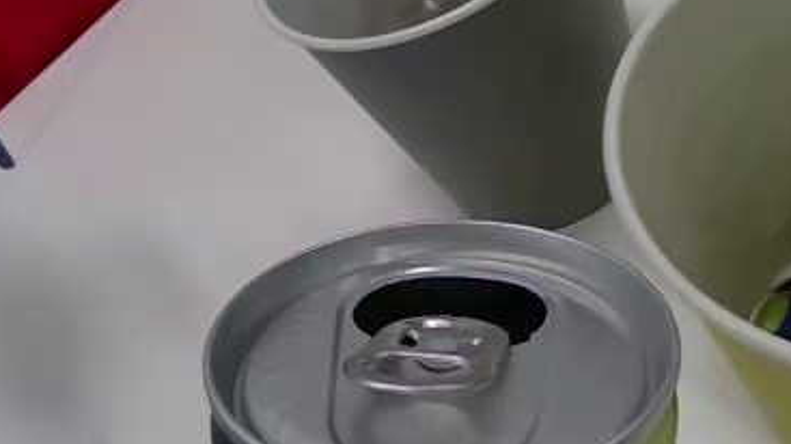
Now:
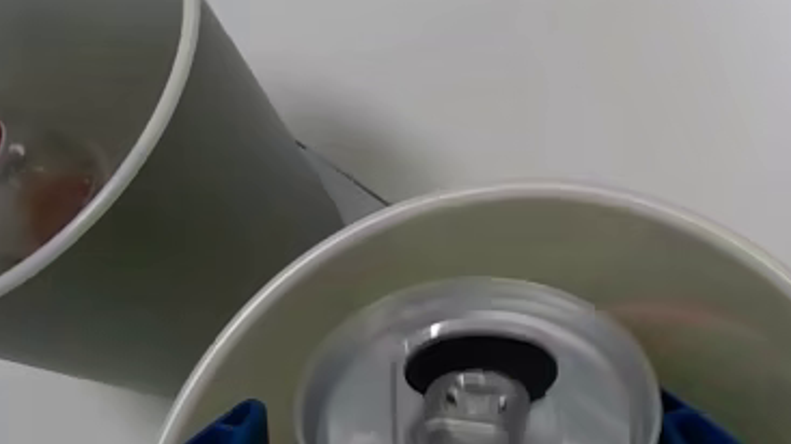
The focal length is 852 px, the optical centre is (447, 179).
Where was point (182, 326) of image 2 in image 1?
[553, 110]
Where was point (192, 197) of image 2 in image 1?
out of view
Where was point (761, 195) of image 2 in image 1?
out of view
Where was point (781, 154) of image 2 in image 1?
out of view
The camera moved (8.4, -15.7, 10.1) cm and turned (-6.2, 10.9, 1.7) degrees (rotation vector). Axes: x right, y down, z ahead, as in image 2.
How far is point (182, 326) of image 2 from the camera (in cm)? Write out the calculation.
In image 1: (553, 110)
Lens distortion: small
Corrected for the turn = (553, 110) rotated by (6.2, -10.9, -1.7) degrees = (387, 16)
Disparity in y = 16 − 326 = -310 px
Pixels from centre = 16 − 179 = -163 px
Depth = (focal length × move down − pixels from centre × move ahead) ÷ disparity = (852 × (-15.7) − (-163) × 10.1) ÷ (-310) = (-13376.4 − (-1646.3)) ÷ (-310) = -11730.1 ÷ (-310) = 37.8 cm
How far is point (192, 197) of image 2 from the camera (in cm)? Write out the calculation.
In image 1: out of view, so can't triangulate
Depth by eye ≈ 33.0 cm
